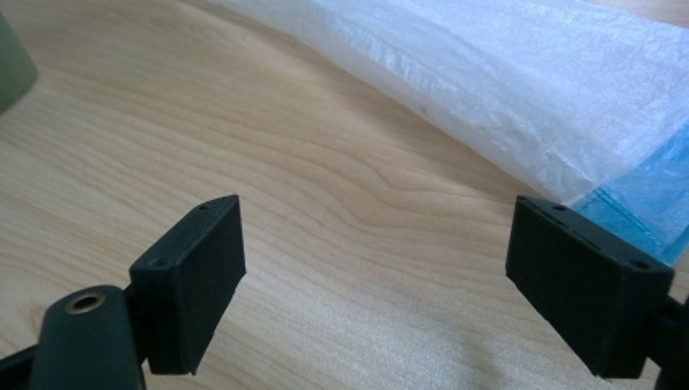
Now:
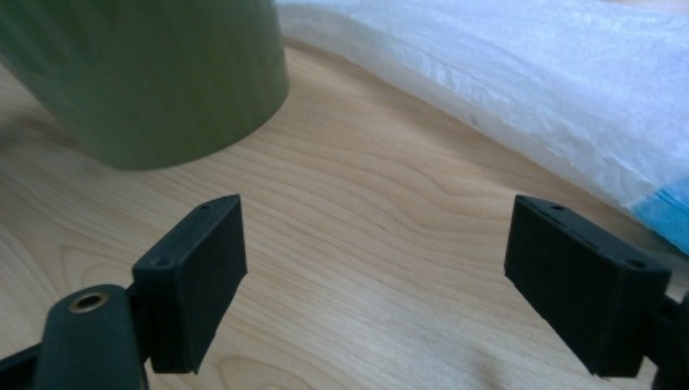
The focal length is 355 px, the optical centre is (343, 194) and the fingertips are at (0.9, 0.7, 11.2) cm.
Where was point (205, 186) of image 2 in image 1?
[132, 174]
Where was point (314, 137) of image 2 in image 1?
[256, 123]
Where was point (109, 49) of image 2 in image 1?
out of view
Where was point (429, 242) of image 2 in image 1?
[370, 240]
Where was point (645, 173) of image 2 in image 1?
[586, 170]
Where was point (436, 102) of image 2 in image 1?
[385, 89]
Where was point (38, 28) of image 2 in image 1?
out of view
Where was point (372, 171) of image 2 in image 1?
[316, 162]
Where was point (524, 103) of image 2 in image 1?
[472, 93]
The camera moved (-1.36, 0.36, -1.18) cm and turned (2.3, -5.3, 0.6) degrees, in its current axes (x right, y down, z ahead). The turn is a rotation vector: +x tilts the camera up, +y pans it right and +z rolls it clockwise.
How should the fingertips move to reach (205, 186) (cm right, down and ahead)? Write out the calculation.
Same point in image 1: (132, 174)
Lens distortion: small
With the camera's turn undone = (132, 174) rotated by (-2.3, 5.3, -0.6) degrees = (174, 191)
Disparity in x = 174 - 205 = -31 px
Pixels from centre = 174 - 343 = -169 px
Depth = (focal length · move right - pixels from centre · move ahead) / disparity = (355 · (-1.36) - (-169) · (-1.18)) / (-31) = (-482.8 - 199.42) / (-31) = -682.22 / (-31) = 22.0 cm
Right of the camera = (x - centre x) · depth / focal length = (205 - 343) · 22.0 / 355 = -8.6 cm
Down from the camera = (y - centre y) · depth / focal length = (186 - 194) · 22.0 / 355 = -0.5 cm
From the fingertips = (right, down, depth) - fingertips = (-8.6, -0.5, 22.0) - (0.9, 0.7, 11.2) = (-9.5, -1.2, 10.8) cm
Would closing now pinch that exact spot? no
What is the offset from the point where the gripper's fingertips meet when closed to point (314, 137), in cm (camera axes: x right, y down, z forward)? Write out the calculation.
Same point in image 1: (256, 123)
Lens distortion: small
With the camera's turn undone = (256, 123) rotated by (-2.3, 5.3, -0.6) degrees = (290, 140)
Disparity in x = 290 - 314 = -24 px
Pixels from centre = 290 - 343 = -53 px
Depth = (focal length · move right - pixels from centre · move ahead) / disparity = (355 · (-1.36) - (-53) · (-1.18)) / (-24) = (-482.8 - 62.54) / (-24) = -545.34 / (-24) = 22.7 cm
Right of the camera = (x - centre x) · depth / focal length = (314 - 343) · 22.7 / 355 = -1.9 cm
Down from the camera = (y - centre y) · depth / focal length = (137 - 194) · 22.7 / 355 = -3.6 cm
From the fingertips = (right, down, depth) - fingertips = (-1.9, -3.6, 22.7) - (0.9, 0.7, 11.2) = (-2.8, -4.3, 11.5) cm
Would closing now pinch that exact spot? no
